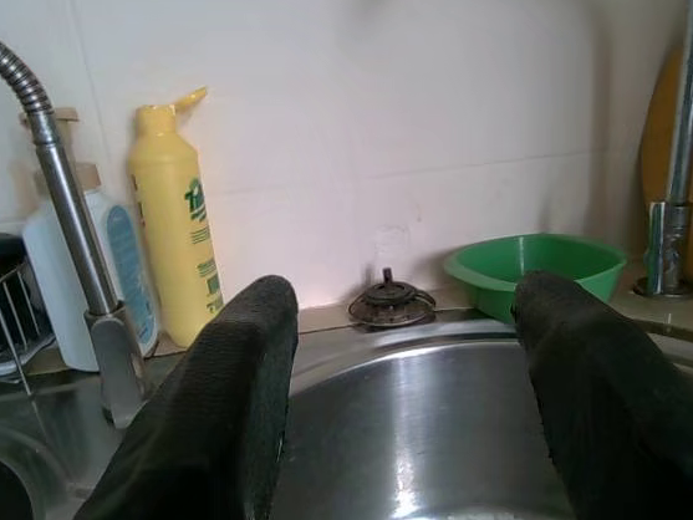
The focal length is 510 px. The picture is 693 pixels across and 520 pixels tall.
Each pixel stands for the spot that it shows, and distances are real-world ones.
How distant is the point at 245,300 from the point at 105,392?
11.25 inches

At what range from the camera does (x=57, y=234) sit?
35.4 centimetres

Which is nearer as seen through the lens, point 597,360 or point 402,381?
point 597,360

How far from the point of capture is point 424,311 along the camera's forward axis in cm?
42.9

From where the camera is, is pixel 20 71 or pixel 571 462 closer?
pixel 571 462

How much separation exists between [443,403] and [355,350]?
0.08 meters

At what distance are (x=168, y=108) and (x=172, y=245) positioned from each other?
0.10 metres

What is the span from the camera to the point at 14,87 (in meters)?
0.29

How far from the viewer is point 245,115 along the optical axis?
412mm

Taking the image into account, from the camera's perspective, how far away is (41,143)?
298 mm

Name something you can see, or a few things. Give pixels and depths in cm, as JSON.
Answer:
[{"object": "green bowl", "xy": [502, 261], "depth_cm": 46.7}, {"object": "round sink plug", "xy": [390, 302], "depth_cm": 42.8}]

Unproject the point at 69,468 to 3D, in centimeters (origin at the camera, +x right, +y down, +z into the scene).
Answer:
(-16.2, 12.2, 30.0)

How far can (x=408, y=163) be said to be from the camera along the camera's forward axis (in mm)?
446

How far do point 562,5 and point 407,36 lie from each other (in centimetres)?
14.4

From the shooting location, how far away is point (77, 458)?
308 mm

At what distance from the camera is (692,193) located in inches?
16.46

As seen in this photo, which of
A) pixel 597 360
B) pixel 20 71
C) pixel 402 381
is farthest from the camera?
pixel 402 381

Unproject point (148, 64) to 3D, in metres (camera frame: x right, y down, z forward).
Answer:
(-0.153, -0.152, 0.394)
